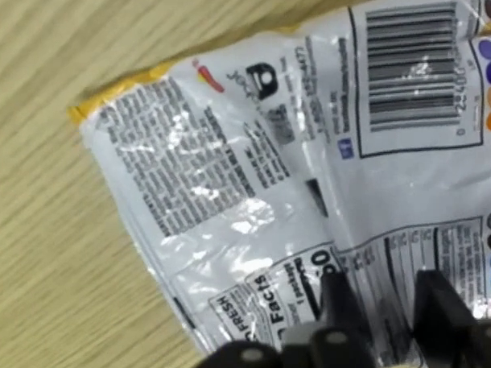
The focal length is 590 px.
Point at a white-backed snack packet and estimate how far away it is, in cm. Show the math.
Pixel: (262, 199)
Opposite edges: (285, 30), (383, 364)
Size in pixels = √((383 − 285)² + (364 − 30)²) = 348 px
Actual size ≈ 10.2 cm
Distance = focal length × actual size / size in pixels = 590 × 10.2 / 348 = 17.3 cm
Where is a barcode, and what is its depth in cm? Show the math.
Pixel: (413, 64)
Opposite edges: (408, 5), (418, 126)
Size in pixels = √((418 − 408)² + (126 − 5)²) = 121 px
Actual size ≈ 3.2 cm
Distance = focal length × actual size / size in pixels = 590 × 3.2 / 121 = 15.6 cm
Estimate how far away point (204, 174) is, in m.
0.17
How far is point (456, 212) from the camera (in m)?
0.18
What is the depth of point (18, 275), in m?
0.21
